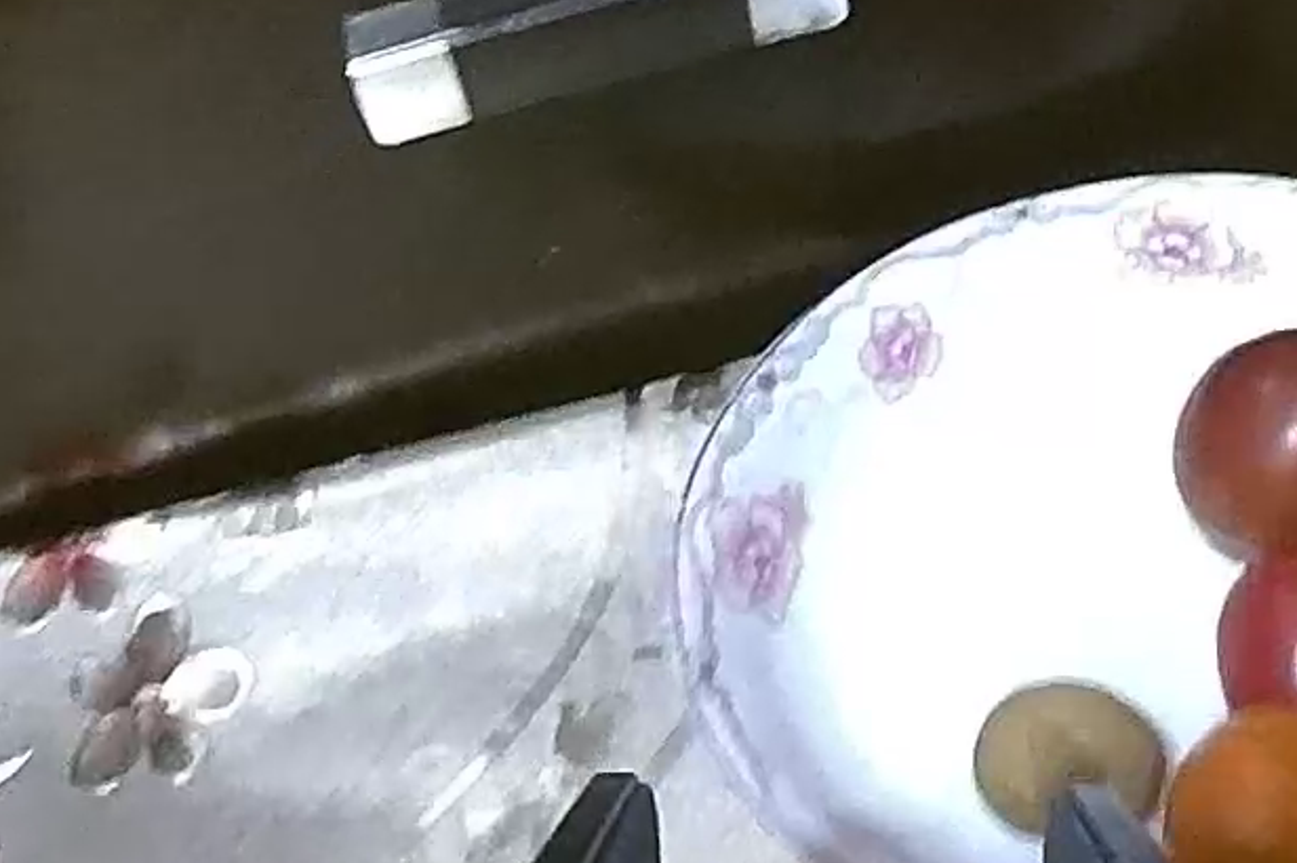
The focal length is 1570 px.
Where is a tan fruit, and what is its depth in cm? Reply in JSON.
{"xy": [1049, 744], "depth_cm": 22.9}
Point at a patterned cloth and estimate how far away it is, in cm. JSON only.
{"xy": [335, 590], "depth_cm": 30.2}
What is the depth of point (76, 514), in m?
0.323
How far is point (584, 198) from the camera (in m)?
0.307
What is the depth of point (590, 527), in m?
0.307
